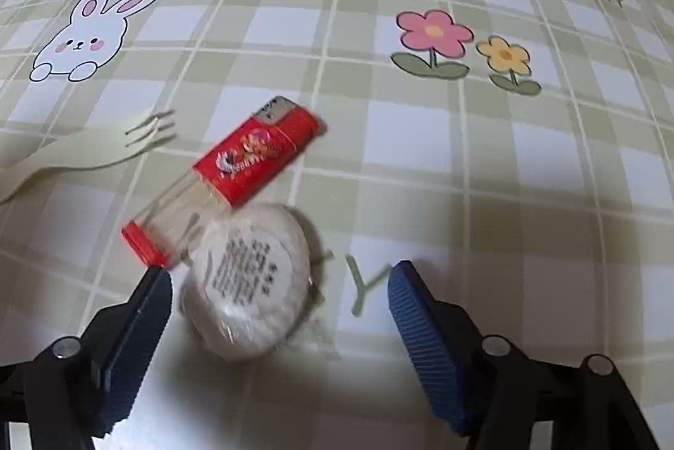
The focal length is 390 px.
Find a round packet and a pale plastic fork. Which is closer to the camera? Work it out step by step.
Round packet: at (247, 282), depth ≈ 11.5 cm
Pale plastic fork: at (96, 148), depth ≈ 16.6 cm
Comparison: 11.5 < 16.6
Closer to the camera: round packet
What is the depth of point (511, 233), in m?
0.126
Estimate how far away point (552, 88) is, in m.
0.158
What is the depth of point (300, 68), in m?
0.177
